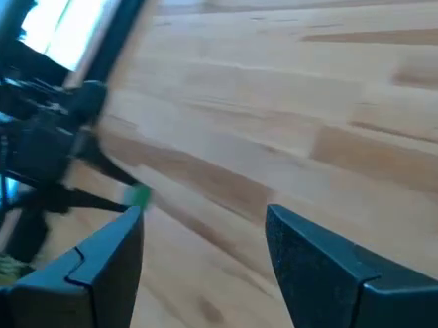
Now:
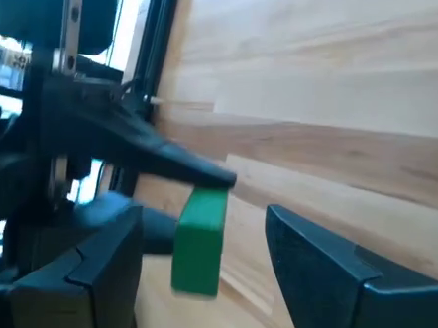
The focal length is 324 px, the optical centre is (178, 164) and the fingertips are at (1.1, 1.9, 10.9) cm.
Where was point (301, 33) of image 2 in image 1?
[202, 95]
